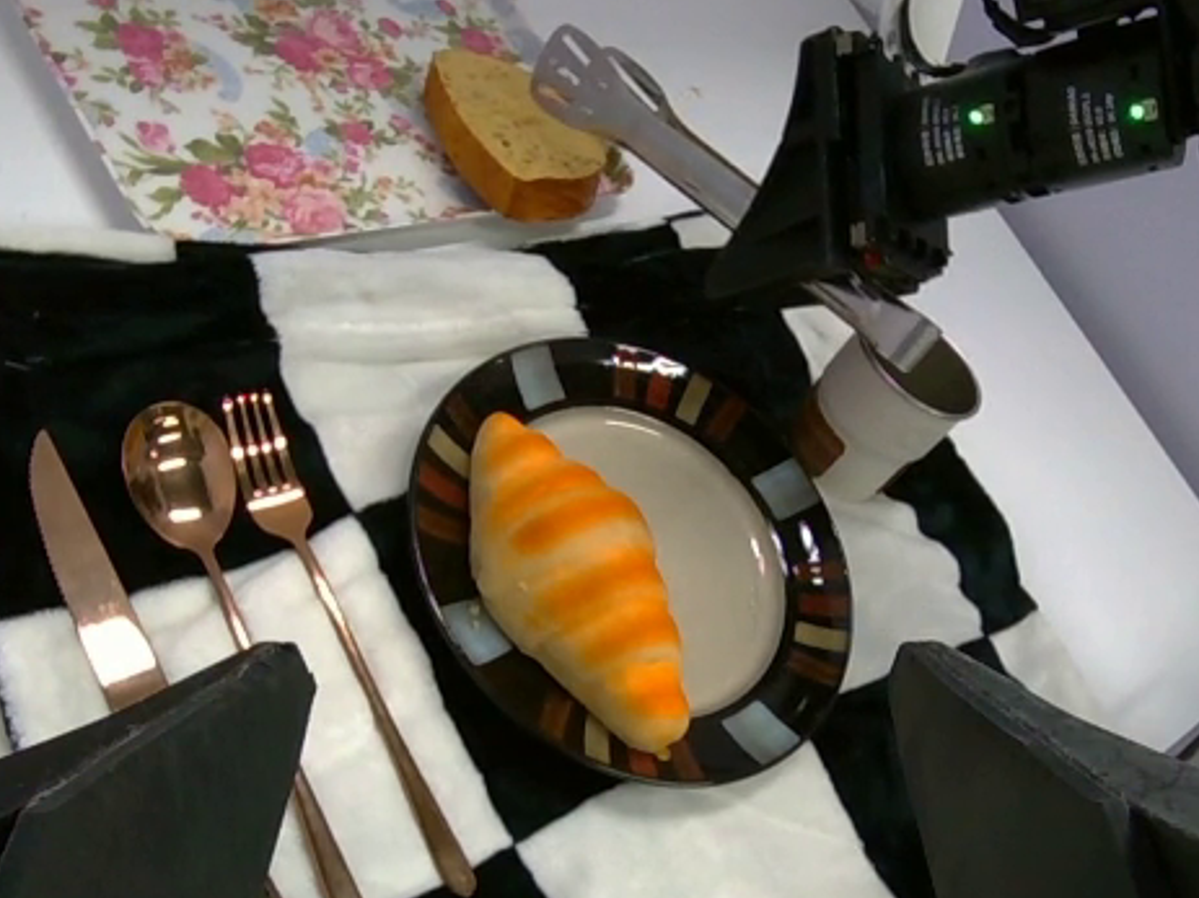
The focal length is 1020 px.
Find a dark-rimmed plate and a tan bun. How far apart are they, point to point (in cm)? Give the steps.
Dark-rimmed plate: at (814, 596), depth ≈ 49.5 cm
Tan bun: at (511, 135), depth ≈ 53.7 cm
Gap across the image ≈ 28.7 cm
Depth gap = 53.7 - 49.5 = 4.2 cm
Total distance = √(gap across the image² + depth gap²) = √(28.7² + 4.2²) = 29.0 cm
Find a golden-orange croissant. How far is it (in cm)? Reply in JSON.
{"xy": [571, 568], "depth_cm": 39.2}
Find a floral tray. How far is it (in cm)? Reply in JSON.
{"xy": [242, 73], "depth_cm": 50.8}
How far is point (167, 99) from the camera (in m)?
0.478
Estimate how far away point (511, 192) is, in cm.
52.4
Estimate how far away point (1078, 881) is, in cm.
8.7
